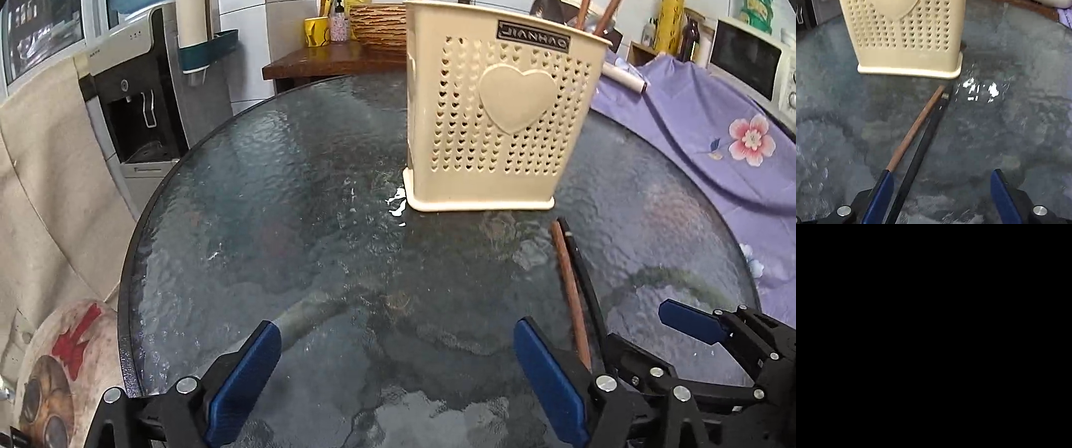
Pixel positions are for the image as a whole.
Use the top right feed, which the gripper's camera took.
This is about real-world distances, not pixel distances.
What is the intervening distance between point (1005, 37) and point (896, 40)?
0.700 ft

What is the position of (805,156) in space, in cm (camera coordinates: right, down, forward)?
(-12.4, 4.1, 15.2)

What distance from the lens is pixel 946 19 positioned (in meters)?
0.172

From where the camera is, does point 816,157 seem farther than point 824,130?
No

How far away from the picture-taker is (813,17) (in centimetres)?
66.4

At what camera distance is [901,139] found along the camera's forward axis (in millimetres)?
166

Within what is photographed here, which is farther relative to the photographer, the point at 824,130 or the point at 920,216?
the point at 824,130

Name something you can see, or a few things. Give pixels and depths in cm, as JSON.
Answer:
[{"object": "holder", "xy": [900, 7], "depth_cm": 16.7}, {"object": "tabletop", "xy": [1051, 108], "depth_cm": 19.0}]

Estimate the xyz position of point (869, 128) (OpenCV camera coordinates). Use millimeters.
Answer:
(-61, 15, 175)

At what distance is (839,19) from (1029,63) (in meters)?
0.466

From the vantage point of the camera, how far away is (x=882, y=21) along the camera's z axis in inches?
7.19

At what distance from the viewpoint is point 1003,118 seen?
0.592ft

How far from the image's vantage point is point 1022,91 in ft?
0.684

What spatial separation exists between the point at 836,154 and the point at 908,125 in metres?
0.072

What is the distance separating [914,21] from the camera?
7.06 inches

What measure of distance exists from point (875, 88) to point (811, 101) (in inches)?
3.40

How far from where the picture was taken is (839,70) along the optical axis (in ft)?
0.820

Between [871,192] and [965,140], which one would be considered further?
[965,140]
